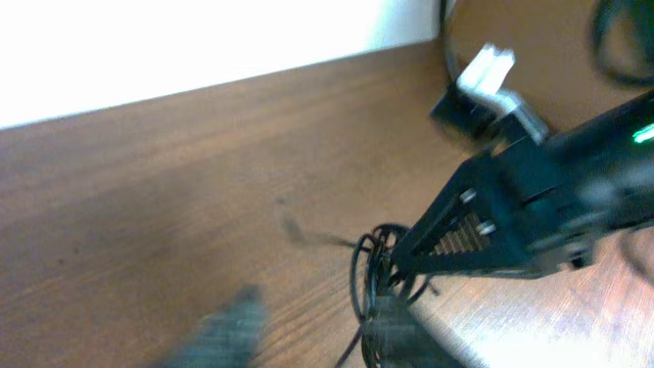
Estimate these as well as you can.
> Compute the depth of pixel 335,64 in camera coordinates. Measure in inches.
28.0 in.
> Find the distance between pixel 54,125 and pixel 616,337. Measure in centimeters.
81.2 cm.
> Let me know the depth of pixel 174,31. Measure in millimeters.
462 mm.
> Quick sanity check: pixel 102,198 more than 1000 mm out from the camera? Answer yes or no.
No.
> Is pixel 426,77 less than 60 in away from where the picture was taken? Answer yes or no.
Yes.
